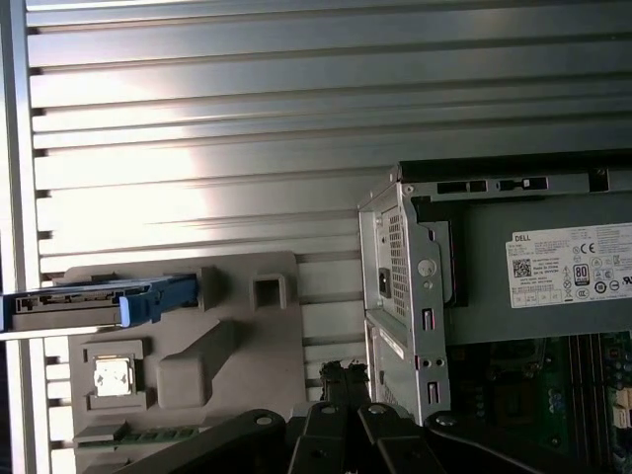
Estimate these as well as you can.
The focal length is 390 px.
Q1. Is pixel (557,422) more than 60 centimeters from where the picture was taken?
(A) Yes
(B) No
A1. (B)

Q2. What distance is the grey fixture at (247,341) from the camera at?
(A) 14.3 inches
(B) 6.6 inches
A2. (A)

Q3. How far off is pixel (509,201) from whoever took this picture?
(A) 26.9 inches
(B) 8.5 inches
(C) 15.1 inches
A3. (B)

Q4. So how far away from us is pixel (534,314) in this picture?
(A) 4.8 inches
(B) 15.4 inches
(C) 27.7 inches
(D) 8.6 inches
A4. (D)

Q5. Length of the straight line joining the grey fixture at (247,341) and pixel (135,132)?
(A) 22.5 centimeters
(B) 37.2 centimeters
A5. (A)

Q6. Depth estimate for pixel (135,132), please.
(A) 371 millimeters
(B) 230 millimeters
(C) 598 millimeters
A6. (A)

